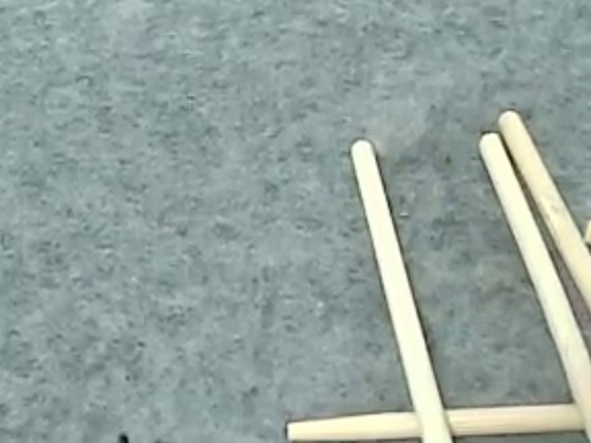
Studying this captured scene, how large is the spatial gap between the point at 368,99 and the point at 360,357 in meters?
0.075

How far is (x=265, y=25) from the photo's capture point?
0.255 metres

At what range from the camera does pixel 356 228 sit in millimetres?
213

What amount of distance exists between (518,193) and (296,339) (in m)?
0.064

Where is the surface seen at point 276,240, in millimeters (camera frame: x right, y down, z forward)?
(-4, 4, 211)

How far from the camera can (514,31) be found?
25.1 cm

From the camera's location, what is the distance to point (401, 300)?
7.86 inches

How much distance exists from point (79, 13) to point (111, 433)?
0.422 feet

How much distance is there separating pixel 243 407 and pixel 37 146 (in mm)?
89

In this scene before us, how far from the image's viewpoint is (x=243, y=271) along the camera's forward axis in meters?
0.205

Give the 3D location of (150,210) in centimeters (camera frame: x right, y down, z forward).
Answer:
(-3.4, -0.3, 21.6)

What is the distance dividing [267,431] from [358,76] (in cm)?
10.2

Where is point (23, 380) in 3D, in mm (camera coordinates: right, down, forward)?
(-56, 32, 185)

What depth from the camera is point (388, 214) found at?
8.43 inches

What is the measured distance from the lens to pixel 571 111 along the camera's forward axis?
0.235 metres

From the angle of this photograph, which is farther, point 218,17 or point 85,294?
point 218,17

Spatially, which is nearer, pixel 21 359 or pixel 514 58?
pixel 21 359

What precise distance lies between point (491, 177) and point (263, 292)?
0.203 feet

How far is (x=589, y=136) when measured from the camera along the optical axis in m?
0.229

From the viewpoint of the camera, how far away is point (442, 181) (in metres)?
0.222
